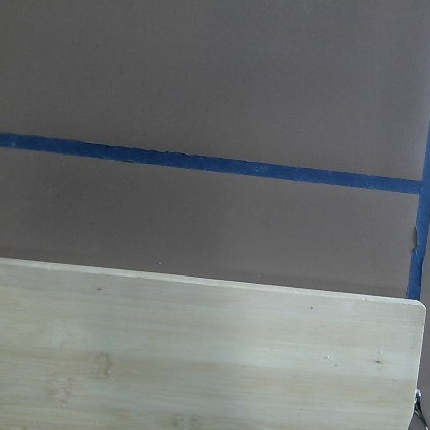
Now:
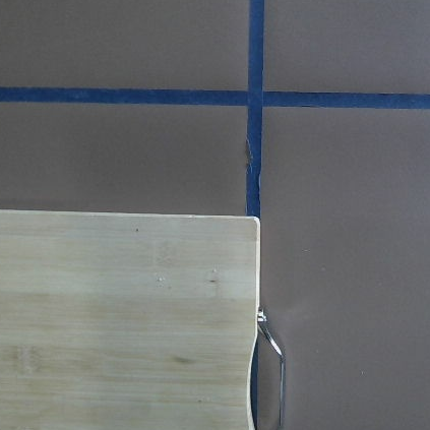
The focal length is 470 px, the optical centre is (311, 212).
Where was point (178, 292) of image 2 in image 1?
[343, 369]
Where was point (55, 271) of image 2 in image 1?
[225, 342]
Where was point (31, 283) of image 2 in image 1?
[200, 352]
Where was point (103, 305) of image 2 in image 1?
[269, 378]
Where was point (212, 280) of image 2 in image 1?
[378, 360]
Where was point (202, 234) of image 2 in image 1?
[372, 316]
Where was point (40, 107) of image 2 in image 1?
[219, 177]
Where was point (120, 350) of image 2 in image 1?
[281, 422]
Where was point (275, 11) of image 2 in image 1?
out of view
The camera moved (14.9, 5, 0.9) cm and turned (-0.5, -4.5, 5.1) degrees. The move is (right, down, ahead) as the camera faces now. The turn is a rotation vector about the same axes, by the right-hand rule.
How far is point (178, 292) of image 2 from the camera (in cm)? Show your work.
Match in image 1: (343, 369)
Lens distortion: small
Corrected for the turn = (343, 369) rotated by (0.5, 4.5, -5.1) degrees = (394, 361)
Parallax in x = 394 − 178 = 216 px
Pixels from centre = 394 − 311 = 83 px
Depth = (focal length × move right − pixels from centre × move ahead) / parallax = (470 × 14.9 − 83 × 0.9) / 216 = (7003 − 74.7) / 216 = 6928.3 / 216 = 32.1 cm
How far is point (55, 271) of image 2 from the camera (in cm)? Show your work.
Match in image 1: (225, 342)
Lens distortion: small
Corrected for the turn = (225, 342) rotated by (0.5, 4.5, -5.1) degrees = (274, 342)
Parallax in x = 274 − 55 = 219 px
Pixels from centre = 274 − 311 = -37 px
Depth = (focal length × move right − pixels from centre × move ahead) / parallax = (470 × 14.9 − (-37) × 0.9) / 219 = (7003 − (-33.3)) / 219 = 7036.3 / 219 = 32.1 cm
